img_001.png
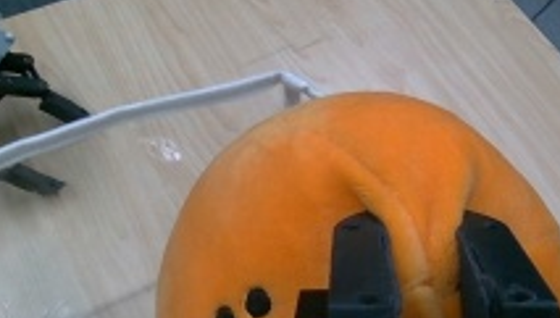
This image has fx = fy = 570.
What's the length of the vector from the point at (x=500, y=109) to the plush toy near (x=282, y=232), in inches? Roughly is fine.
19
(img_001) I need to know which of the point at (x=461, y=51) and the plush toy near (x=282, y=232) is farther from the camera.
point at (x=461, y=51)
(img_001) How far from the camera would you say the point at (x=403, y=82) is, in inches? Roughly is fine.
22
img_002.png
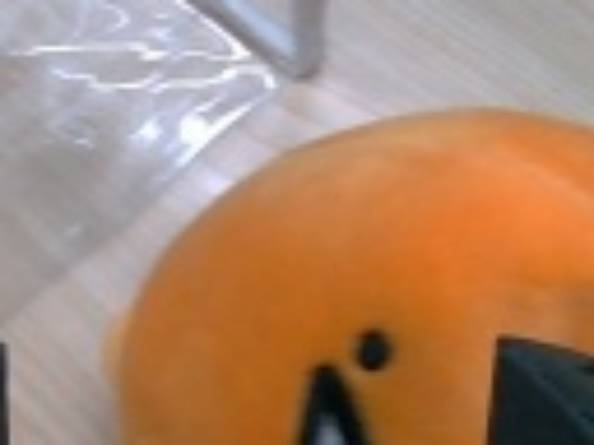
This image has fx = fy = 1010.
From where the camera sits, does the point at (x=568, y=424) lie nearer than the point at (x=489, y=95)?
yes
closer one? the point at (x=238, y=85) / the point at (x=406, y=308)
point at (x=406, y=308)
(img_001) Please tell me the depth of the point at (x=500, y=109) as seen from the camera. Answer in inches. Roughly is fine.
22
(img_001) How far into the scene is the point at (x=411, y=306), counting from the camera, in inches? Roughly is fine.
3
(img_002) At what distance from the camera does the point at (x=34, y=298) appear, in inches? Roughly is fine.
11
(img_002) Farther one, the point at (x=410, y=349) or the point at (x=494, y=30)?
point at (x=494, y=30)
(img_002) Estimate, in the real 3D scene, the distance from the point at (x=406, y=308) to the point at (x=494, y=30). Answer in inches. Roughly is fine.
8
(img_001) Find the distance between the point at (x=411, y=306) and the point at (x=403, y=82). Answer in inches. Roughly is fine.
20
